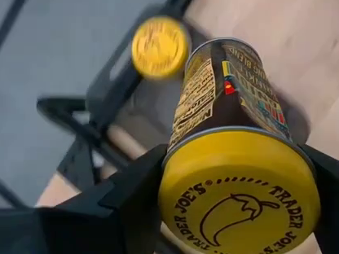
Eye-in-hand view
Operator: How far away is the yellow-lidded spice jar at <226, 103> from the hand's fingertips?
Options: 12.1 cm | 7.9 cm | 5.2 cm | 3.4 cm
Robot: 3.4 cm
